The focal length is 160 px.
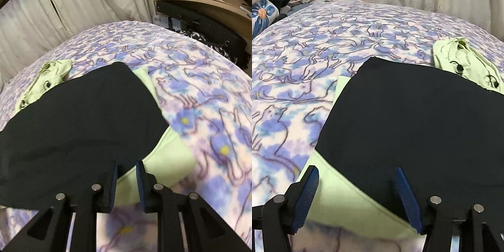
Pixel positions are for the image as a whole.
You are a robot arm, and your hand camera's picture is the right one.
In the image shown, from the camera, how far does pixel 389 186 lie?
5.81 inches

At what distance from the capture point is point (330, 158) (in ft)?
0.516

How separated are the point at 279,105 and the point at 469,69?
434 millimetres

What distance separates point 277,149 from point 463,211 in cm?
21.5

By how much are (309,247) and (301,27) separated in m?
0.661

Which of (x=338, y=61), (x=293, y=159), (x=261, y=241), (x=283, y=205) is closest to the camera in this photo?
(x=283, y=205)

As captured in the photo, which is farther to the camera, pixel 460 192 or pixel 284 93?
pixel 284 93

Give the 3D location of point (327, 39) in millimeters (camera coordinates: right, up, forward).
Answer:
(-144, 263, 405)

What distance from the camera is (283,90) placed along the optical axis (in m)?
0.255

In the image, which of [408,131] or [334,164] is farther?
[408,131]

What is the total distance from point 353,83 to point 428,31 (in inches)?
17.62

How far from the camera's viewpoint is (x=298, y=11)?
669 mm

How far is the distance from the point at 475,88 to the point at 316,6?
1.008m

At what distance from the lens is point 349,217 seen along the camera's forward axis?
0.133 metres

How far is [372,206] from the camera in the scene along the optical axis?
13.6 centimetres

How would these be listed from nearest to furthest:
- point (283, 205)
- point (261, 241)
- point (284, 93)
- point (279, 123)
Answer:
point (283, 205) < point (261, 241) < point (279, 123) < point (284, 93)

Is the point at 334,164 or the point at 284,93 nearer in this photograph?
the point at 334,164

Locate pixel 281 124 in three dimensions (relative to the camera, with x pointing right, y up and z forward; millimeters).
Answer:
(-144, 3, 204)

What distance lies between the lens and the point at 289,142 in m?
0.187

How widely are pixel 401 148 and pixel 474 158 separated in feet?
0.357

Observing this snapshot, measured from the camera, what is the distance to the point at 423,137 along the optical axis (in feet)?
0.627

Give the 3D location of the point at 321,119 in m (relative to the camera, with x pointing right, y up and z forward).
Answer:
(-0.083, 0.010, 0.220)

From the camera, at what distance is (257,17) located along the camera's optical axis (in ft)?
1.398
